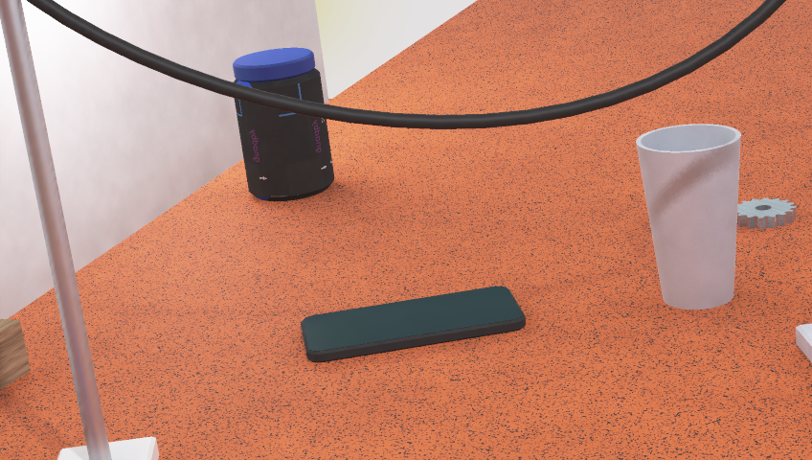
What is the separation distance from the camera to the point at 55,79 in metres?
1.687

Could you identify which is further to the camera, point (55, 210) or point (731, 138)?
point (731, 138)

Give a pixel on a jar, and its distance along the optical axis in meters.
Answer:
(281,137), 1.339 meters

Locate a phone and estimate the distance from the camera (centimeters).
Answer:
[411, 324], 102.3 centimeters

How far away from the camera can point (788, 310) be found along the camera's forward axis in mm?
989

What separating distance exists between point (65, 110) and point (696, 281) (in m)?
0.922

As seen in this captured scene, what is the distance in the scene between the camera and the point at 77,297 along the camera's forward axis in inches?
32.53

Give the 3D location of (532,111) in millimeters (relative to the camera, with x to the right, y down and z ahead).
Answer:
(67, -63, 811)

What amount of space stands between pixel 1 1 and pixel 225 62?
4.263 feet

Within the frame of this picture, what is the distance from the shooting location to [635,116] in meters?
1.498

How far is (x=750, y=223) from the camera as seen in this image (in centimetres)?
114.6

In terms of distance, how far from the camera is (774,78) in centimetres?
157.8

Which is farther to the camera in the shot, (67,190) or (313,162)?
(67,190)

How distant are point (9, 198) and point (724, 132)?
866mm

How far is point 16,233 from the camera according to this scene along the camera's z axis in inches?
63.78

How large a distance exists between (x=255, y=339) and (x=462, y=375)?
0.172 meters

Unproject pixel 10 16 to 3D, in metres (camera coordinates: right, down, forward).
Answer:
(-0.201, -0.108, 0.776)

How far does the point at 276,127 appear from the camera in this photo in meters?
1.337

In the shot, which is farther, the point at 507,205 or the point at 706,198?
the point at 507,205
